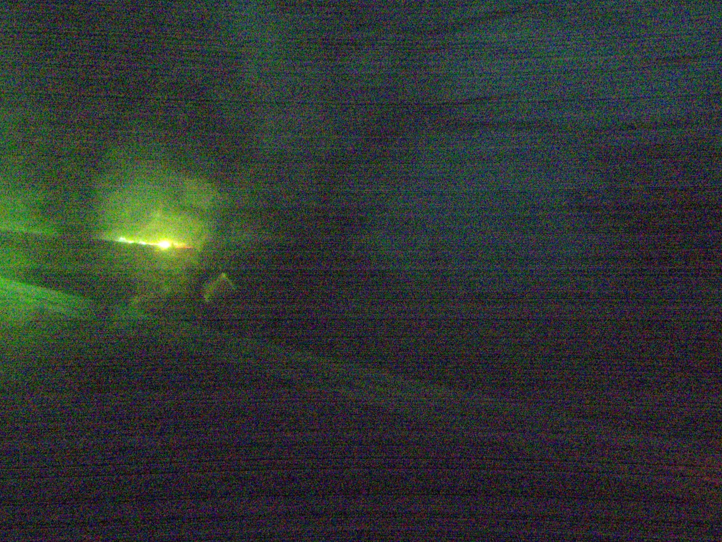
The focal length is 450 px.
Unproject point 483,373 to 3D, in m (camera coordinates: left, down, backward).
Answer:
(-5.05, 4.02, -17.84)

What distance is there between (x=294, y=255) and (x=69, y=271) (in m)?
8.34

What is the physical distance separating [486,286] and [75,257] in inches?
441

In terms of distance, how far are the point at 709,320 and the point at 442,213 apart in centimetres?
540

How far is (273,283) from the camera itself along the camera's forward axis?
7479 mm

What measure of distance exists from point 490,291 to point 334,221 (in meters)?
3.12

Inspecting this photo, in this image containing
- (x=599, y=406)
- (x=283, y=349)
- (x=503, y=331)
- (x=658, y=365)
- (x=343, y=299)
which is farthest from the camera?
(x=503, y=331)

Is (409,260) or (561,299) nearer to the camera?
(561,299)

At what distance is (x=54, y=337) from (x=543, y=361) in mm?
23279

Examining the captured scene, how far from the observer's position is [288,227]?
314 inches

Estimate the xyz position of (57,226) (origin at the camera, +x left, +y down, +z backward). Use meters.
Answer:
(8.27, -1.16, -12.72)

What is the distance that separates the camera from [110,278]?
12122mm

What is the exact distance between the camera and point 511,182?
440cm

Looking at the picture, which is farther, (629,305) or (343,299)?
(343,299)

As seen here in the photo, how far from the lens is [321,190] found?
342 inches

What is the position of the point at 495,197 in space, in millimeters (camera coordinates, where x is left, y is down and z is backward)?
(-2143, -1123, -7018)

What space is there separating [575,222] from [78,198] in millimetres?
12142

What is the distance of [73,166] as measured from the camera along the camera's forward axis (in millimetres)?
10916

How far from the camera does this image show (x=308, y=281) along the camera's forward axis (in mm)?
7983

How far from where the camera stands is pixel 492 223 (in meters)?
5.72

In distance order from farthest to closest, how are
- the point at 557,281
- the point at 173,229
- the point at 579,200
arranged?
1. the point at 173,229
2. the point at 557,281
3. the point at 579,200

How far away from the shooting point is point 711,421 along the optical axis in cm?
1484

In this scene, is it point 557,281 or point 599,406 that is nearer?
point 557,281
